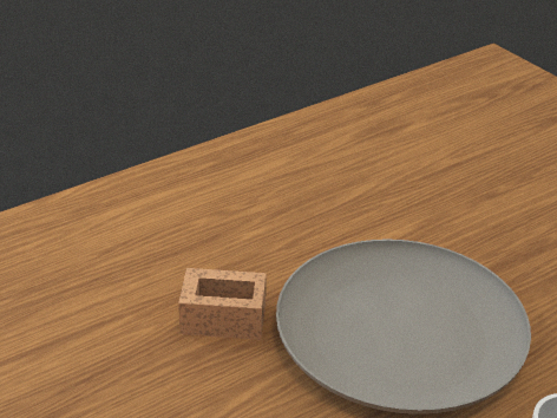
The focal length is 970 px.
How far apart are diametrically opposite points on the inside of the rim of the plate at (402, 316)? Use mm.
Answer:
246 millimetres
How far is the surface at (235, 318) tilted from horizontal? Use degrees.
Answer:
90 degrees
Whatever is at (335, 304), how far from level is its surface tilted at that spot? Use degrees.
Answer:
0 degrees
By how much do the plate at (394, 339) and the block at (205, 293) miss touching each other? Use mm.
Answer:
13 millimetres
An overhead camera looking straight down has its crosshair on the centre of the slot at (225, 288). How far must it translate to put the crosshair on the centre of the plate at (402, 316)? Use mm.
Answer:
178 millimetres
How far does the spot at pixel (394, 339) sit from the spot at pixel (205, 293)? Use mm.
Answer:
197 millimetres
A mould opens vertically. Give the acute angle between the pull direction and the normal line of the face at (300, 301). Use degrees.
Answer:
21 degrees
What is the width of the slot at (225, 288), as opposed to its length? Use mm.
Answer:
28 millimetres
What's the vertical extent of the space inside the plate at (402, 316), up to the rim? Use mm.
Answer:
22 millimetres
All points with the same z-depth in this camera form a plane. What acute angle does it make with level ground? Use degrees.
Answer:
54 degrees
